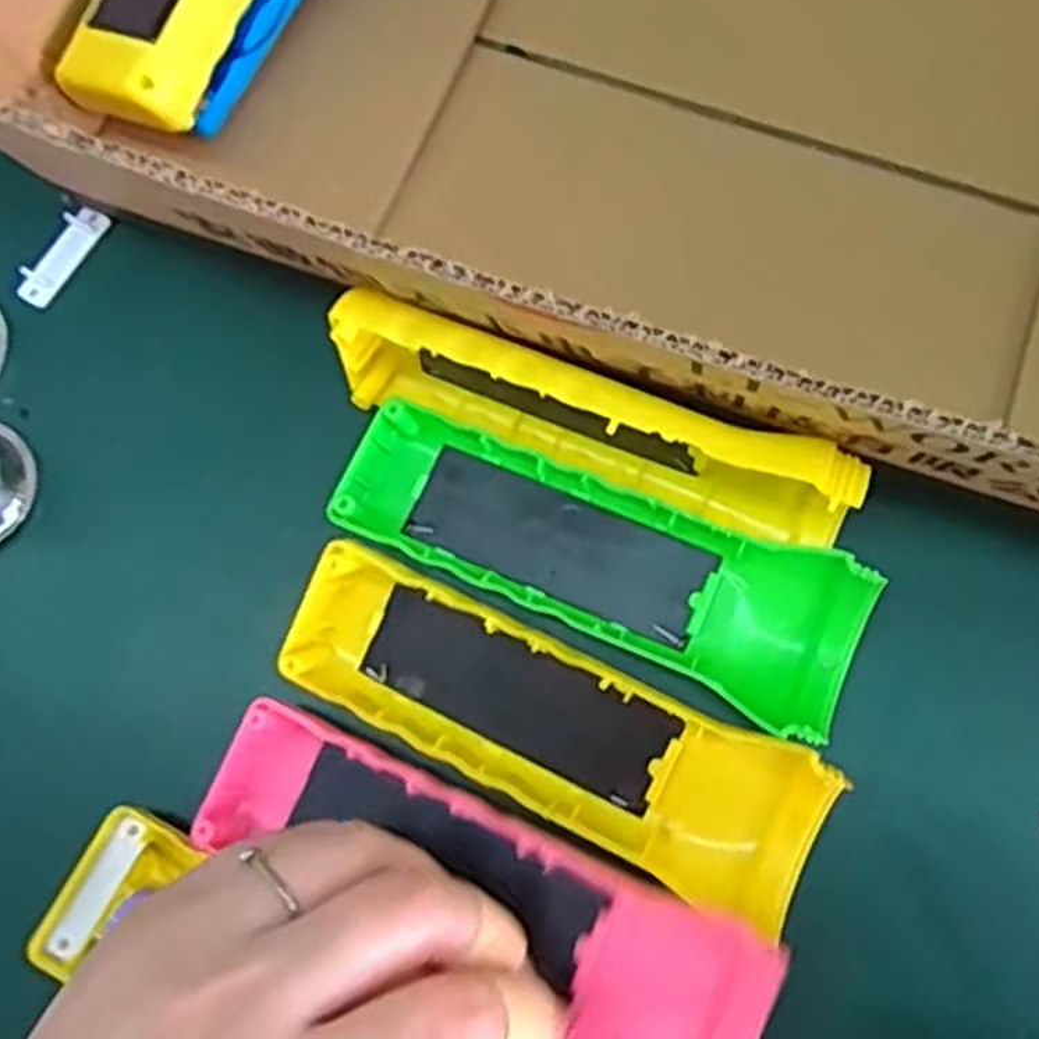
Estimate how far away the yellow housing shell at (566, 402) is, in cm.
27.5
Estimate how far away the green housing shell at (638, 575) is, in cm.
28.1
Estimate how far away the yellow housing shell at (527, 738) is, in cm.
26.6
